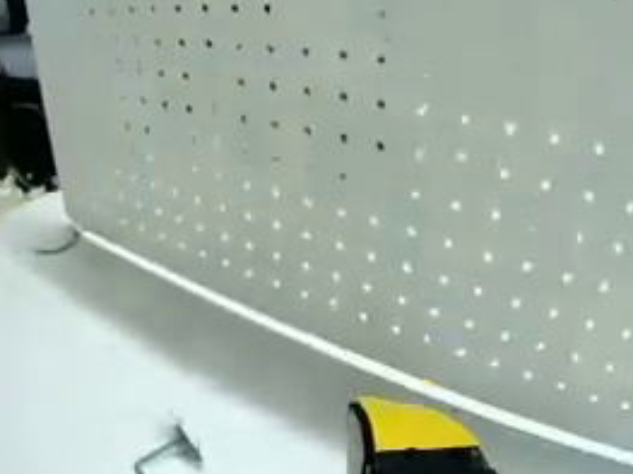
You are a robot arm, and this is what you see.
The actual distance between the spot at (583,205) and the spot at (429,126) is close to 9.9 cm.
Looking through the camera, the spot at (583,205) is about 25.0 cm away.
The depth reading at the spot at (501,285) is 29.7 cm.
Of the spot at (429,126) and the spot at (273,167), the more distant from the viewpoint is the spot at (273,167).
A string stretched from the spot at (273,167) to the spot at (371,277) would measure 10.2 cm.
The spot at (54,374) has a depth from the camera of 35.3 cm.
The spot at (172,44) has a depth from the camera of 34.0 cm.
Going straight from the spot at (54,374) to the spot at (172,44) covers 27.4 cm.
